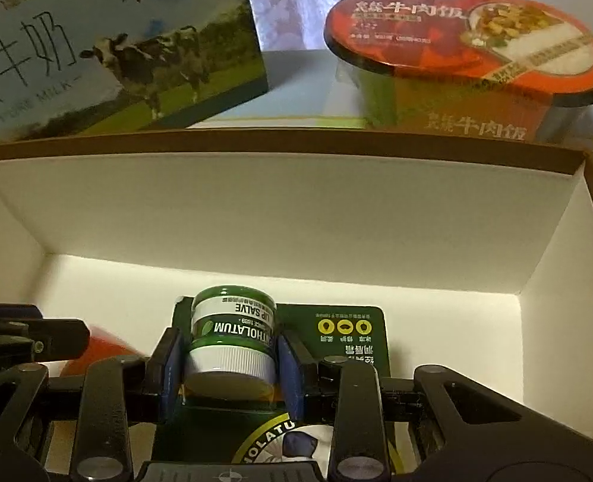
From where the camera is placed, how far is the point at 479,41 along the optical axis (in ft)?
0.811

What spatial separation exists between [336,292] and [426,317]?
55mm

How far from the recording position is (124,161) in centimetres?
20.2

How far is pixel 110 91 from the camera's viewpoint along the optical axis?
1.009 feet

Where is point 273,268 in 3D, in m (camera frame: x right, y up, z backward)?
(-0.014, -0.016, -0.259)

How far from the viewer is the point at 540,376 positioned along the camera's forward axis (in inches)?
7.47

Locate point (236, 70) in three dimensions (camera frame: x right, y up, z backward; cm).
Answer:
(-4.7, 14.3, -35.0)

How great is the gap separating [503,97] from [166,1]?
238 mm

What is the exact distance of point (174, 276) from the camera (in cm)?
27.8

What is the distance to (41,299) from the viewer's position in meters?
0.279

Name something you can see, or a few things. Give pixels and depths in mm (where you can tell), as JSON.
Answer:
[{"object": "blue pure-milk carton", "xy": [88, 54], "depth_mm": 277}, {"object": "green lip salve blister pack", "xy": [334, 345]}, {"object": "red packet", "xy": [103, 350]}, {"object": "red-lidded instant rice bowl", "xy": [468, 59], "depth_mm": 239}]

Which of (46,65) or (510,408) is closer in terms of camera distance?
(510,408)

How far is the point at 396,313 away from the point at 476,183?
0.096 m

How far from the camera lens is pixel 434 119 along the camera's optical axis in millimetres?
271

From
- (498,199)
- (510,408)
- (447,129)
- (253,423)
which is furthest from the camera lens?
(447,129)

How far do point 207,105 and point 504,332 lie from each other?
0.941ft

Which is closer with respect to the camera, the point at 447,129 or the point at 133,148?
the point at 133,148

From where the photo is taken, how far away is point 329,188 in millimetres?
195
